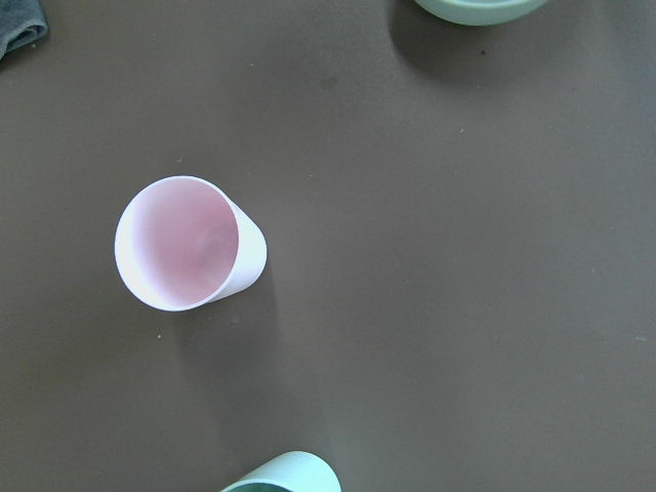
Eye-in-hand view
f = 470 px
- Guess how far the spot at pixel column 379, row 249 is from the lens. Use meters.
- 0.330 m
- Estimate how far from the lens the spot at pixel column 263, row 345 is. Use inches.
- 13.2 in
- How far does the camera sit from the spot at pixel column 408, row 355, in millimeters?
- 319 mm
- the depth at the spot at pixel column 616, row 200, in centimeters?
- 30.7 cm
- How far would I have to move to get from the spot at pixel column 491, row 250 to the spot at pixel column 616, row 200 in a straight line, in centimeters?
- 8.5 cm
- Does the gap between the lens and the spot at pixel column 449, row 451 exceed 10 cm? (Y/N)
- Y
